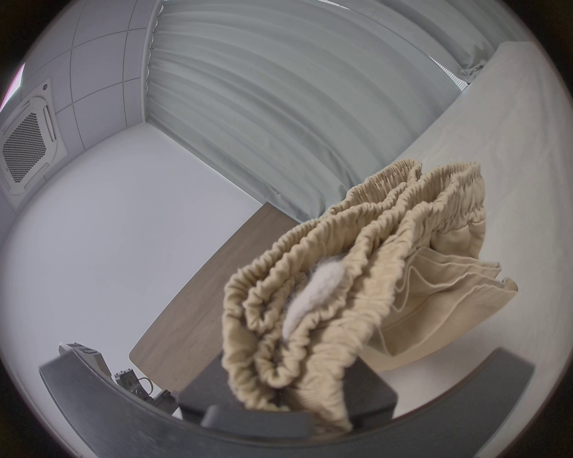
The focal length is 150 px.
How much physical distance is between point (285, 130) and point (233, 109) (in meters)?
0.453

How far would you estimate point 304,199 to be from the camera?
119.7 cm

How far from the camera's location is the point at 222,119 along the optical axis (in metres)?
1.010

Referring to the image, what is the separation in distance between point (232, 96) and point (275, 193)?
2.714 feet

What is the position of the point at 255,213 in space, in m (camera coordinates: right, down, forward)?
(-0.243, -0.134, 1.252)

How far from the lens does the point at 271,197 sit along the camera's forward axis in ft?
4.319

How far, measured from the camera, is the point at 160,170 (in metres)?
1.141

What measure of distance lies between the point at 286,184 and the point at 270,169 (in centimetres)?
17.0

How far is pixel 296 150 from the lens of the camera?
0.962 meters

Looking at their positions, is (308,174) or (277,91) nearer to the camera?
(277,91)

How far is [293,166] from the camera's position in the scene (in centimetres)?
105.3

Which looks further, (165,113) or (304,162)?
(165,113)

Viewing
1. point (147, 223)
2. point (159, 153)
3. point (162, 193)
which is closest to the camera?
point (147, 223)

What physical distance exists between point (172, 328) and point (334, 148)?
4.606 ft

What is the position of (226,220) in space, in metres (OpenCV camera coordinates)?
(-0.464, -0.073, 1.181)

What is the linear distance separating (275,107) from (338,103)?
0.415 m

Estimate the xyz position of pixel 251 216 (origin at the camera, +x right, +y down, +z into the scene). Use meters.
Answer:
(-0.293, -0.114, 1.294)

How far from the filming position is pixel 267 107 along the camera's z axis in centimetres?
85.5

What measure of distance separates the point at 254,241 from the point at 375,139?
1021 mm

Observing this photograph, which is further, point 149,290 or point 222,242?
point 222,242

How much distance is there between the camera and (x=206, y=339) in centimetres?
67.6

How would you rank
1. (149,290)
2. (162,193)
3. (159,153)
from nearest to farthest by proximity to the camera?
(149,290), (162,193), (159,153)

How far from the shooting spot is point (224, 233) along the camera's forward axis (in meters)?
1.118
